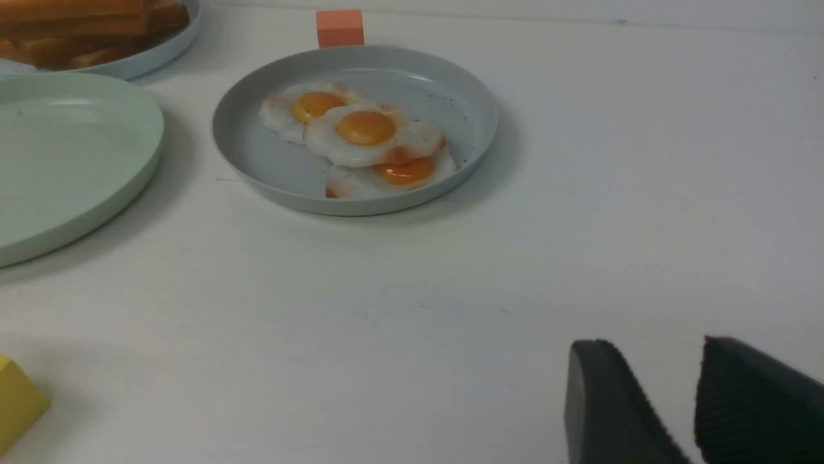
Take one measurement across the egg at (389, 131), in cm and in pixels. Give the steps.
Actual size: about 8.8 cm
Opposite edges: (304, 139), (438, 128)
Size in pixels = sqrt((438 - 304)^2 + (139 - 128)^2) = 134 px
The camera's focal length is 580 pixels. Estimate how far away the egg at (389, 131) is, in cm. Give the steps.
Distance = focal length * actual size / size in pixels = 580 * 8.8 / 134 = 38.1 cm
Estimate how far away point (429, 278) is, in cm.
31.1
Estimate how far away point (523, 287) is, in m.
0.306
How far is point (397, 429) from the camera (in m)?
0.248
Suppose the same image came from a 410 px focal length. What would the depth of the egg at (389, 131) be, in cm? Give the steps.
Distance = focal length * actual size / size in pixels = 410 * 8.8 / 134 = 26.9 cm
